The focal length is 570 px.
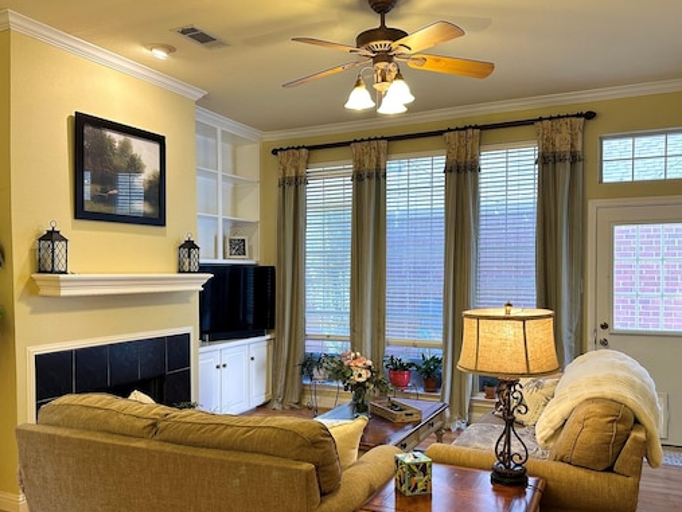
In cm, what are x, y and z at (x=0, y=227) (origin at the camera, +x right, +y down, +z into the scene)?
(-204, -17, 337)

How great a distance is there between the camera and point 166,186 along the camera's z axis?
4468mm

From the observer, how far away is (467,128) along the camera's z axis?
5379 mm

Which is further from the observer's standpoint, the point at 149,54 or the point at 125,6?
the point at 149,54

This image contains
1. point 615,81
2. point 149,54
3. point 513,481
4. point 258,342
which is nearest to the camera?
point 513,481

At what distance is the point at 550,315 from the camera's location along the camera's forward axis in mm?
2335

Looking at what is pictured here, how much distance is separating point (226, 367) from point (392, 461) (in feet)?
10.5

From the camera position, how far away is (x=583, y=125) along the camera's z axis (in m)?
5.04

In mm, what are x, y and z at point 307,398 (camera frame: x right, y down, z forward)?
(-364, 1539, 6098)

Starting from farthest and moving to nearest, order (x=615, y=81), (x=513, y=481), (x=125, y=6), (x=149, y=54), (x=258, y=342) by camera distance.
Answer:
(x=258, y=342) > (x=615, y=81) > (x=149, y=54) > (x=125, y=6) > (x=513, y=481)

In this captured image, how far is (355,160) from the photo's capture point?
5846 mm

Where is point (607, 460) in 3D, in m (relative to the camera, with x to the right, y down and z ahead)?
(1.10, 0.84, 2.37)

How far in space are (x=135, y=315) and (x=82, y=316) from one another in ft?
1.52

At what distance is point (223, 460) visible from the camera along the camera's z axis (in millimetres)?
1991

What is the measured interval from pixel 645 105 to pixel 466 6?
2.38 meters

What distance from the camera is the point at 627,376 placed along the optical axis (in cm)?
274

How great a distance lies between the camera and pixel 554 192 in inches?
198

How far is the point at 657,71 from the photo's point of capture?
456cm

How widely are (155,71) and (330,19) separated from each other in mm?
1562

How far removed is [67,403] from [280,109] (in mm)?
3686

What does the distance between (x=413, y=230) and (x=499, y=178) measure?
0.93 meters

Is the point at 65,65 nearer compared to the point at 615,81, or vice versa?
the point at 65,65

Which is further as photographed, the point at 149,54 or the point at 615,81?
the point at 615,81
